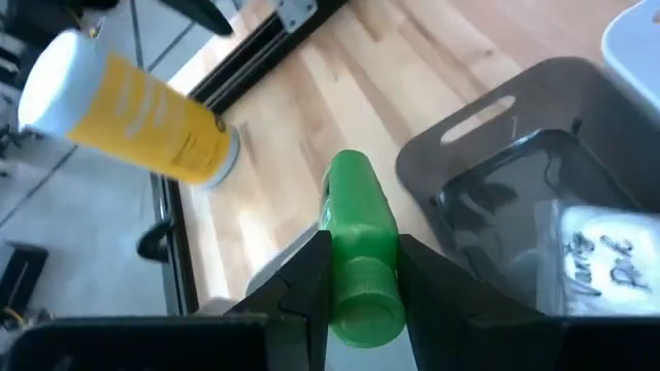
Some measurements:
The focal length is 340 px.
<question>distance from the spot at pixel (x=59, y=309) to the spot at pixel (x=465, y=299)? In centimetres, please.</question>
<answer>330.8 centimeters</answer>
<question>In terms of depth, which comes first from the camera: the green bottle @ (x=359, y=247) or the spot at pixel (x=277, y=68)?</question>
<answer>the green bottle @ (x=359, y=247)</answer>
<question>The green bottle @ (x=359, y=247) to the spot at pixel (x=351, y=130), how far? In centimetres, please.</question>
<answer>29.7 centimeters</answer>
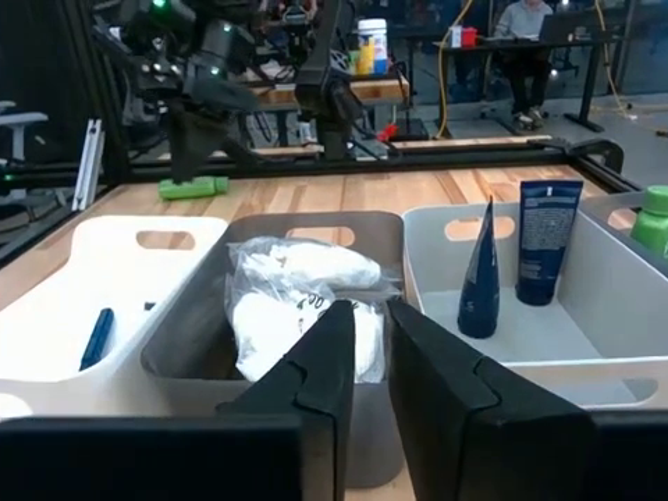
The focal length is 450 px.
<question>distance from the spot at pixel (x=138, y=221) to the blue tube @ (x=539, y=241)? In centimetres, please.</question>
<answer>32.9 centimeters</answer>
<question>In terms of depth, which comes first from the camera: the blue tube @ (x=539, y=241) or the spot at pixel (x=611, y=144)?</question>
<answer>the blue tube @ (x=539, y=241)</answer>
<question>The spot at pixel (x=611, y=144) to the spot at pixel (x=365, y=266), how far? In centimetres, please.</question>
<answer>55.5 centimeters</answer>
